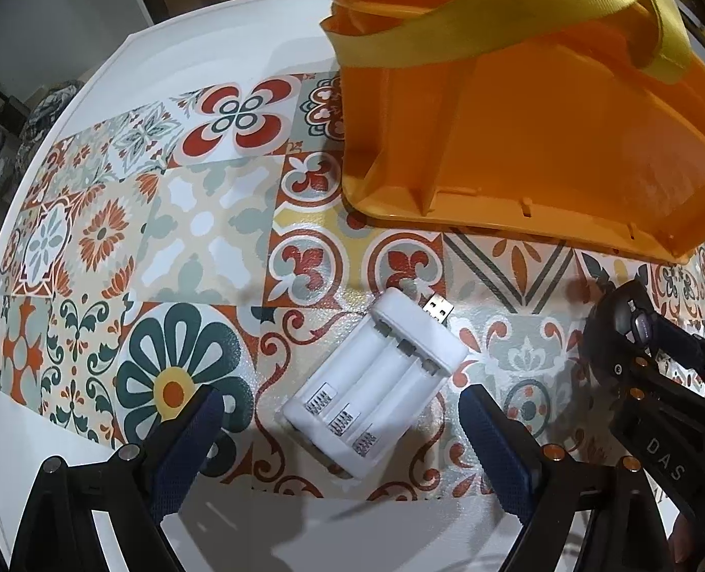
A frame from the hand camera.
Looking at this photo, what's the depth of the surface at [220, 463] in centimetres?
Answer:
12.7 centimetres
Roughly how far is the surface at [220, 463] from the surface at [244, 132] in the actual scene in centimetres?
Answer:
20.9 centimetres
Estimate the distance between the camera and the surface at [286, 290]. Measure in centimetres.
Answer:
15.4 centimetres
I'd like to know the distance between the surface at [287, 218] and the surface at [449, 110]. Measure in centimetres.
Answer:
10.5 centimetres
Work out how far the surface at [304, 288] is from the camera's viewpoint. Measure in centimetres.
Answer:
15.4 centimetres
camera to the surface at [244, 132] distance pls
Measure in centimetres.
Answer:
19.4 centimetres
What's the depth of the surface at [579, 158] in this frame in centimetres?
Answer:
10.6 centimetres
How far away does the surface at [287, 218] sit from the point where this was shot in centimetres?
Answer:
16.7 centimetres
